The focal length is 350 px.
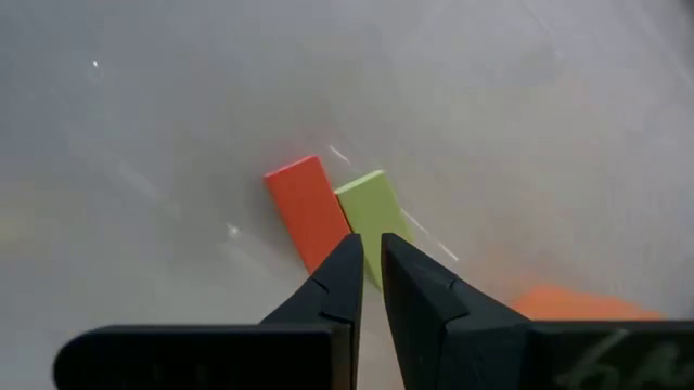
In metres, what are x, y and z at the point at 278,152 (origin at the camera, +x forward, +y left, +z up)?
(0.192, 0.036, 0.021)

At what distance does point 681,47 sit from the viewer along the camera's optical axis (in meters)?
0.23

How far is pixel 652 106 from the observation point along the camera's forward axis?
235 mm

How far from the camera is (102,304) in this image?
18.1cm

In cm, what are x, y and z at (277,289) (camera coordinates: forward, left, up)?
(19.8, 3.8, -5.5)

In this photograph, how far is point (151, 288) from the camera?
0.18 meters

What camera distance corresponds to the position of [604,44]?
22.4cm

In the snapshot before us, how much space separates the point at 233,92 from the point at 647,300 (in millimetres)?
307

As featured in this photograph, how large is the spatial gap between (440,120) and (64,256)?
0.21 meters

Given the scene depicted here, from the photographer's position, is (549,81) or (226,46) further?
(549,81)

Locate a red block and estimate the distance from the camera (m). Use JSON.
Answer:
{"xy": [309, 211], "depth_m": 0.184}

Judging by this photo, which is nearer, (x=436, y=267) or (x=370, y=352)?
(x=436, y=267)

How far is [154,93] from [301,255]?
0.11 meters

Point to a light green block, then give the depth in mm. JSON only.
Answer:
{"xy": [373, 211], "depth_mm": 190}

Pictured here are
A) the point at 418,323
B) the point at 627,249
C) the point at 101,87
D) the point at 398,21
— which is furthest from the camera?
the point at 627,249

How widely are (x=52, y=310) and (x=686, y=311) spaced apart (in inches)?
15.90

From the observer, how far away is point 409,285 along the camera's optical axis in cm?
7.7

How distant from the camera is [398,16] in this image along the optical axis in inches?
7.83

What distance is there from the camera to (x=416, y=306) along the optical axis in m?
0.07
